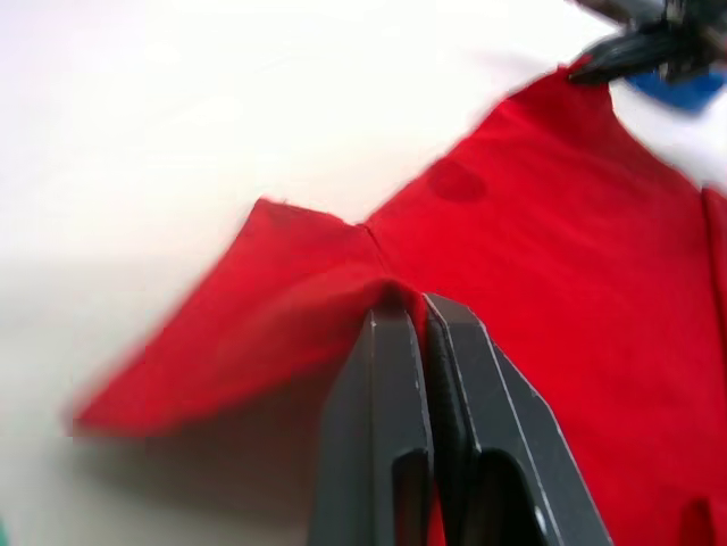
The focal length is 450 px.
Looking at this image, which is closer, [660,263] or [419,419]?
[419,419]

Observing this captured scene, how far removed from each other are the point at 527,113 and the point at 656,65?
0.10m

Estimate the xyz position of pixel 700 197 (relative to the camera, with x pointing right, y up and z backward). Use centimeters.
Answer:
(21.3, 4.8, -28.0)

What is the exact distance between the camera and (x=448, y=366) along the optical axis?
68 mm

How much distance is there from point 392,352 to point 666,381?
6.46 inches

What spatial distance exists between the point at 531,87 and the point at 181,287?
0.854ft

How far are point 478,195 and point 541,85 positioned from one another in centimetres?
12.4

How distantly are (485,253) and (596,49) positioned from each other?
21.4 centimetres

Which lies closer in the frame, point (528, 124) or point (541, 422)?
point (541, 422)

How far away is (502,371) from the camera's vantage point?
66 millimetres

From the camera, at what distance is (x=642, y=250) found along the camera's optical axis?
0.772ft

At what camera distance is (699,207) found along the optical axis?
27.2 cm

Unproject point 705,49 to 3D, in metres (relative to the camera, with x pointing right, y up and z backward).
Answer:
(0.225, 0.147, -0.291)

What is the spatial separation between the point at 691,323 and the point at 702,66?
8.11 inches

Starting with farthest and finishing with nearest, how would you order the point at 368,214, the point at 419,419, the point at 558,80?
the point at 558,80
the point at 368,214
the point at 419,419

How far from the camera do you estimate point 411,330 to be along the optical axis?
0.239 feet

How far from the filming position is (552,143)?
27.3cm

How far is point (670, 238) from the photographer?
0.814 ft

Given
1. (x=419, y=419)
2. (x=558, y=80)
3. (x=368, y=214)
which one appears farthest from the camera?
(x=558, y=80)

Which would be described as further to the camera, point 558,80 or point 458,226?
point 558,80

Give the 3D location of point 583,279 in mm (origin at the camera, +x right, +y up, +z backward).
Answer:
(102, -3, -207)

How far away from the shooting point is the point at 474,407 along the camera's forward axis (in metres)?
0.06

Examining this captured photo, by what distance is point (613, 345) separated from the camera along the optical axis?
18.5 centimetres
